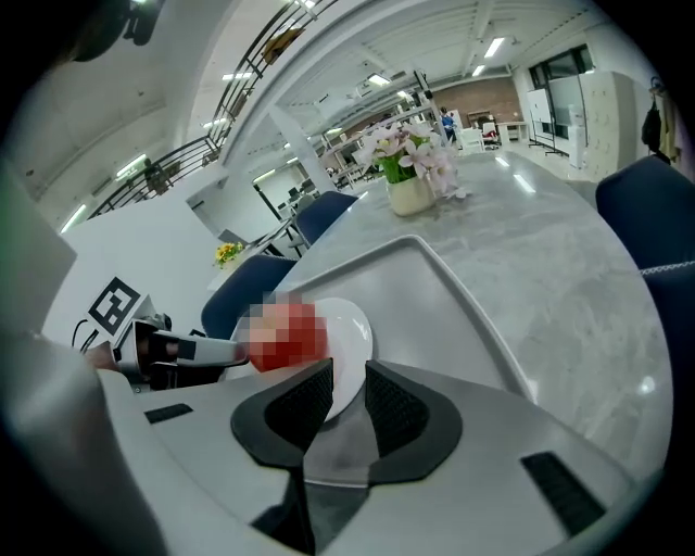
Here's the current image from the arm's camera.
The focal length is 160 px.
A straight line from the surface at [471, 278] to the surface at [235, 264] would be 1.177 metres long.
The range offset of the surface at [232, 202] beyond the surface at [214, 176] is 0.917 metres.
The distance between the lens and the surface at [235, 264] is 0.935 metres.
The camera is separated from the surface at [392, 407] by 0.073 metres.
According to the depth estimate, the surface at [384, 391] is 0.080 metres from the camera.
